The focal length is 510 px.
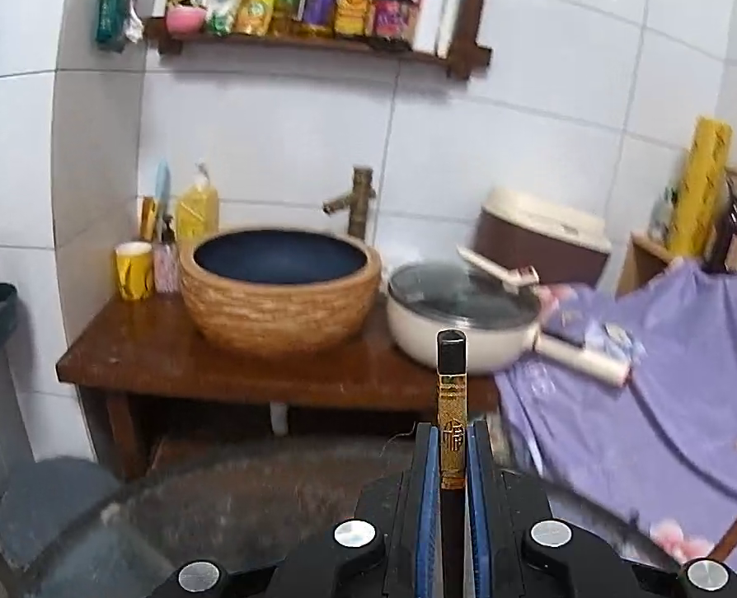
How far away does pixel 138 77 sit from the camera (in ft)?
3.234

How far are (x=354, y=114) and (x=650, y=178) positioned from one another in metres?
0.801

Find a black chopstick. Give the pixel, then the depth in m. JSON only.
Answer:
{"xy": [452, 576], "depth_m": 0.109}

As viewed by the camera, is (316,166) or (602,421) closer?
(602,421)

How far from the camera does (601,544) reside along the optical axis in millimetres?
69

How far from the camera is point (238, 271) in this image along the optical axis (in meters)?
1.026

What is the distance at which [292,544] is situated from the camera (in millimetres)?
512

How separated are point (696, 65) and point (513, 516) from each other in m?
1.459

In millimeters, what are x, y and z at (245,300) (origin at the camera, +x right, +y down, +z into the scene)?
(-196, 2, 786)

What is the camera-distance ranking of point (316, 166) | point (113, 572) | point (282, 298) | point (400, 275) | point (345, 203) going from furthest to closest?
point (316, 166)
point (345, 203)
point (400, 275)
point (282, 298)
point (113, 572)

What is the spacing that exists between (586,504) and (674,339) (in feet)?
1.686

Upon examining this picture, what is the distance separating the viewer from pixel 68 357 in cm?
79.4

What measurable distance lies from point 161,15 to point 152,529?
103.0 cm

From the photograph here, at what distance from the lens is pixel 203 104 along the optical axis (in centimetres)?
106.1

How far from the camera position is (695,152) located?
39.98 inches

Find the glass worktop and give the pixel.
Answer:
(126, 568)

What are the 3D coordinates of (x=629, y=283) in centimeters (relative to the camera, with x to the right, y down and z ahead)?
(71.7, -4.4, 126.8)

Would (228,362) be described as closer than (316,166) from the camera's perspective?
Yes

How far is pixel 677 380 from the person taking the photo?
81.0 cm
